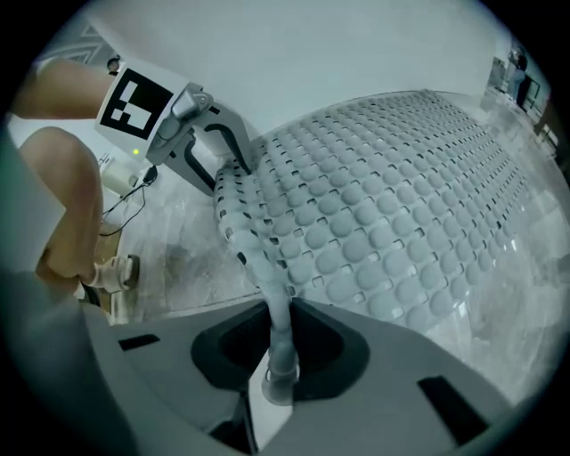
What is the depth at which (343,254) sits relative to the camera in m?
0.13

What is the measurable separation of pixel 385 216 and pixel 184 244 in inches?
12.06

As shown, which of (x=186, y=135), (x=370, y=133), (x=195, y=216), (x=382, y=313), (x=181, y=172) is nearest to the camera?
(x=382, y=313)

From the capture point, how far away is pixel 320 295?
11.9cm

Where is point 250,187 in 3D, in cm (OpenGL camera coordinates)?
(-5.4, 6.8, -20.2)

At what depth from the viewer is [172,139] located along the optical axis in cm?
11.6

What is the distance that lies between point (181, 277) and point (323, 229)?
23.6cm

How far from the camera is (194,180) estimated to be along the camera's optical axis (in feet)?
0.53

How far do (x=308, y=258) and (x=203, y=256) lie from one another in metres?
0.16

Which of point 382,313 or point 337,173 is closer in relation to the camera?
point 382,313

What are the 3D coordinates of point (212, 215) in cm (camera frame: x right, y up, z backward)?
(-12.3, 2.5, -21.1)

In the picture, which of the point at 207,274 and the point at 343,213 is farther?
the point at 207,274

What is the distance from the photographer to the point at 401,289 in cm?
9.5

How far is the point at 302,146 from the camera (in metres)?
0.20

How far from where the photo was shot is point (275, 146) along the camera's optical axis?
226mm

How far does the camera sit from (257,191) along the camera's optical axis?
196 millimetres

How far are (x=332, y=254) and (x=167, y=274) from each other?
29.0cm

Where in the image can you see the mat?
[280,343]
